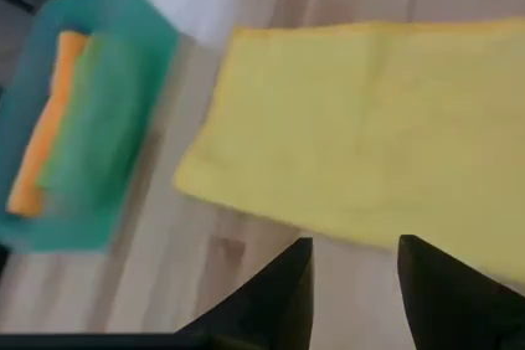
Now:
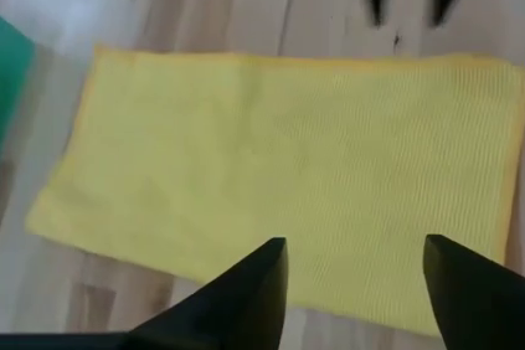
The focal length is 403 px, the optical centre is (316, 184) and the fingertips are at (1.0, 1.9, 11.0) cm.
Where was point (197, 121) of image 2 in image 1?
[328, 88]
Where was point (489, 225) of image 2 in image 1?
out of view
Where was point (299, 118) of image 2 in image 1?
[433, 81]
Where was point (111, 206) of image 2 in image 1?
[245, 167]
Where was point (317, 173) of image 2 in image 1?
[453, 132]
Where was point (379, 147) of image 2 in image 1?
[522, 104]
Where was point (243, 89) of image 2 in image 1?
[376, 56]
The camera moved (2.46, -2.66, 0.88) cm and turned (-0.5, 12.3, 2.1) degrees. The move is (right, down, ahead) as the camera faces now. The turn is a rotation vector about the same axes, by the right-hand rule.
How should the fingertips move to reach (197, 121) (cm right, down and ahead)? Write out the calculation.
Match in image 1: (328, 88)
Lens distortion: small
Without the rotation = (328, 88) rotated by (0.5, -12.3, -2.1) degrees = (237, 84)
Shift in x = 237 - 197 = 40 px
Pixels from centre = 237 - 316 = -79 px
Depth = (focal length * move right - pixels from centre * move ahead) / shift = (403 * 2.46 - (-79) * 0.88) / 40 = (991.38 - (-69.52)) / 40 = 1060.9 / 40 = 26.5 cm
Right of the camera = (x - centre x) * depth / focal length = (197 - 316) * 26.5 / 403 = -7.8 cm
Down from the camera = (y - centre y) * depth / focal length = (121 - 184) * 26.5 / 403 = -4.1 cm
Offset = (right, down, depth) - fingertips = (-7.8, -4.1, 26.5) - (1.0, 1.9, 11.0) = (-8.8, -6.0, 15.5) cm
Would closing now pinch that exact spot? no
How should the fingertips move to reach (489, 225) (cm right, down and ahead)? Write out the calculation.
Match in image 1: out of view, so can't triangulate
Depth by eye ≈ 19.0 cm
Right of the camera = (x - centre x) * depth / focal length = (489 - 316) * 19.0 / 403 = 8.2 cm
Down from the camera = (y - centre y) * depth / focal length = (225 - 184) * 19.0 / 403 = 1.9 cm
Offset = (right, down, depth) - fingertips = (8.2, 1.9, 19.0) - (1.0, 1.9, 11.0) = (7.2, 0.0, 8.0) cm
Would closing now pinch that exact spot? no
